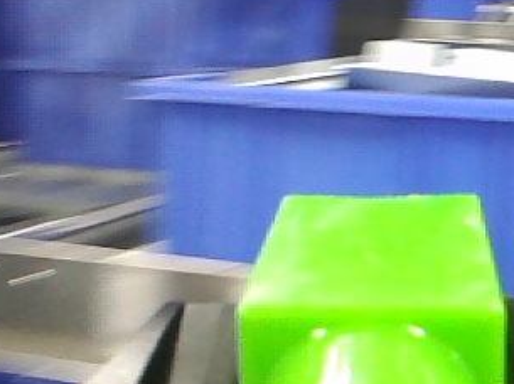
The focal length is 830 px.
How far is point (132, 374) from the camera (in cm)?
9.8
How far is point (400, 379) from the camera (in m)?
0.089
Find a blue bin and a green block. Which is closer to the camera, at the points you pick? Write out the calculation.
Blue bin: at (348, 174), depth ~ 69.7 cm
Green block: at (371, 310), depth ~ 9.5 cm
Comparison: 9.5 < 69.7
Answer: green block
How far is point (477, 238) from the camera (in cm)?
11.2
